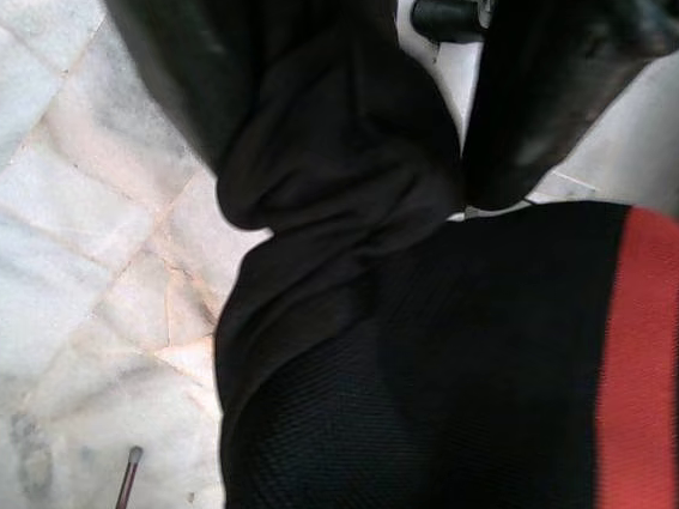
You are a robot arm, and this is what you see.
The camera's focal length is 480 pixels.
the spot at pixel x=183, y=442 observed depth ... 1008 mm
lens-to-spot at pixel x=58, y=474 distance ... 1012 mm
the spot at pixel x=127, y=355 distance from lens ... 910 mm
